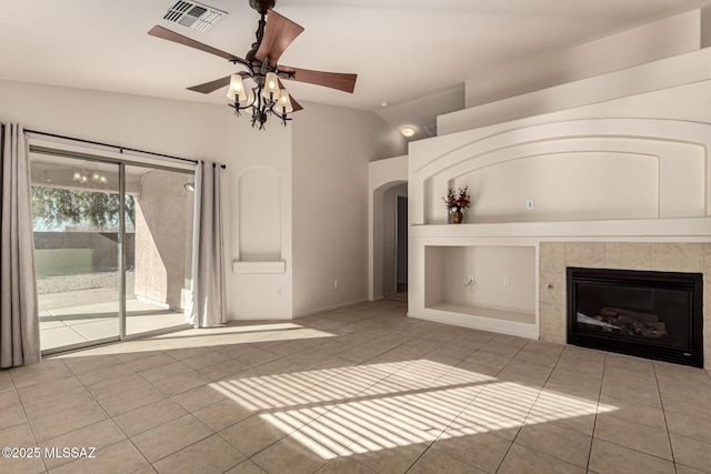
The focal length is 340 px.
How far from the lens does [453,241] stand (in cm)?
491

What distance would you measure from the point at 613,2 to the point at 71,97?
5.87 m

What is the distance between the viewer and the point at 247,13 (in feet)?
9.83

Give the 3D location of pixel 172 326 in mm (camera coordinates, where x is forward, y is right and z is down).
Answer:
(4816, -2595, 1278)

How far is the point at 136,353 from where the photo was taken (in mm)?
3865

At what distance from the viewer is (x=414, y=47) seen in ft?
12.9

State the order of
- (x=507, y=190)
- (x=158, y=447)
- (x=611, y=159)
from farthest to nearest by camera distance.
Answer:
1. (x=507, y=190)
2. (x=611, y=159)
3. (x=158, y=447)

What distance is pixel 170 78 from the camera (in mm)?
3994

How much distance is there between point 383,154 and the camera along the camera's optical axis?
7.08m

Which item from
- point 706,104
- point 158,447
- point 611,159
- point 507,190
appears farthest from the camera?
point 507,190

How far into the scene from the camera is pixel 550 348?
3.92 m

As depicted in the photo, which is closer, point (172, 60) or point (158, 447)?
point (158, 447)

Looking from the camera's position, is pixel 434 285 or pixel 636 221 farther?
pixel 434 285

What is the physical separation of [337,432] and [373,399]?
525 mm

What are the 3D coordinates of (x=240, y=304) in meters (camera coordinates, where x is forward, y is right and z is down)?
(5.30, -1.80, 1.06)

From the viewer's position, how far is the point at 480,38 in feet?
12.7

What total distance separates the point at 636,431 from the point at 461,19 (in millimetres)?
3764

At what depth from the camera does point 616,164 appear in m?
3.87

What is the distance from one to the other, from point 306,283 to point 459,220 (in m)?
2.61

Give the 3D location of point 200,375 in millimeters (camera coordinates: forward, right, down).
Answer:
(3230, -1476, 1323)

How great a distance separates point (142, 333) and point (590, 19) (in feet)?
21.5

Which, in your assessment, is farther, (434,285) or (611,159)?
(434,285)

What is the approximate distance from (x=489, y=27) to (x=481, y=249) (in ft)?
9.68
